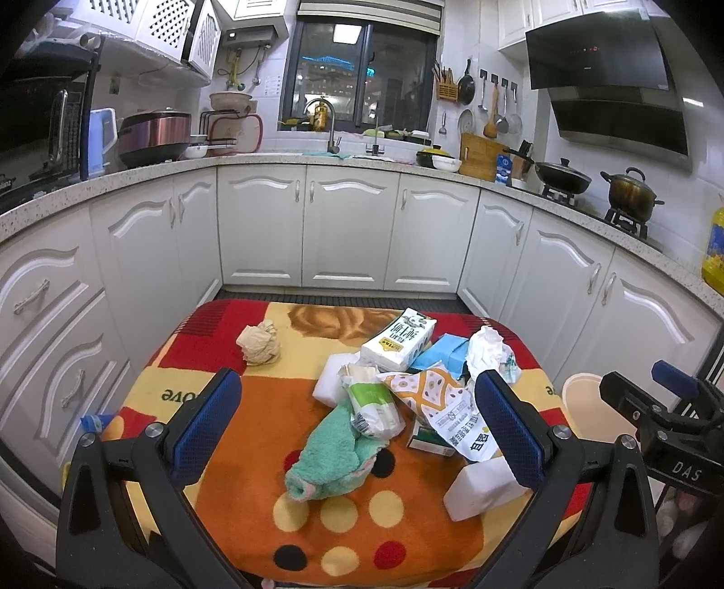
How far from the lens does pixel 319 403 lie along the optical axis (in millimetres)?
295

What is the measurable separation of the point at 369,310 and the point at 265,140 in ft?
5.35

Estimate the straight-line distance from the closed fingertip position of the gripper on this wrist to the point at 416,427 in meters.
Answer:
0.16

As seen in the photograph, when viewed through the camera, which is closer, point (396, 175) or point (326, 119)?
point (396, 175)

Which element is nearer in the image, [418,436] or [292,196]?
[418,436]

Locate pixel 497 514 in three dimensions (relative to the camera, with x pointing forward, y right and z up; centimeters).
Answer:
(17.5, 12.9, -20.1)

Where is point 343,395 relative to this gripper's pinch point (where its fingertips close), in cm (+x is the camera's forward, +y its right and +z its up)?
(13.6, -1.5, -6.3)

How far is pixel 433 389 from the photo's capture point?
0.26 m

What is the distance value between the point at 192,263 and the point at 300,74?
4.965 ft

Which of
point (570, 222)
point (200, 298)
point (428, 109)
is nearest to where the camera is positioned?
point (570, 222)

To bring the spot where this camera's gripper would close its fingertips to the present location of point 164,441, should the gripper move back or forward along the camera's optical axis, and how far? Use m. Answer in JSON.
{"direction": "back", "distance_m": 0.072}

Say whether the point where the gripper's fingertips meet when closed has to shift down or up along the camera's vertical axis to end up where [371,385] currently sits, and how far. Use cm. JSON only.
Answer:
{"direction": "down", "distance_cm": 4.9}

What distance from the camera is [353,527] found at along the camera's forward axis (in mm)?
170

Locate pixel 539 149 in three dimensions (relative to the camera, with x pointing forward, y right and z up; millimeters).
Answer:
(1348, 1181, 966)

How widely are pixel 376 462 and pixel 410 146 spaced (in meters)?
1.89

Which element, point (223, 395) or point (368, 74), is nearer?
point (223, 395)

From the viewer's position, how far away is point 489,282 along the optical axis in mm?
1314

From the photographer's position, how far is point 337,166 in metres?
1.23

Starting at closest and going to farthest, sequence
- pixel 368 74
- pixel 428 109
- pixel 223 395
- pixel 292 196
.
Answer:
pixel 223 395, pixel 292 196, pixel 368 74, pixel 428 109

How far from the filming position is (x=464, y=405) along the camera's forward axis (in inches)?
10.19

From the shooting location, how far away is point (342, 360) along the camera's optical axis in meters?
0.30

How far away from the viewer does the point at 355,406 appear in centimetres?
23.3

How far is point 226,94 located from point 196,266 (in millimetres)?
1059

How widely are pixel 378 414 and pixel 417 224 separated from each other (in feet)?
4.33

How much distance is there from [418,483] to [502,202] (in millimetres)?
1320

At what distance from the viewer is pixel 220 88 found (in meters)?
1.28

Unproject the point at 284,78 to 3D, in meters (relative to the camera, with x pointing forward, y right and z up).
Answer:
(1.376, -0.490, 1.449)
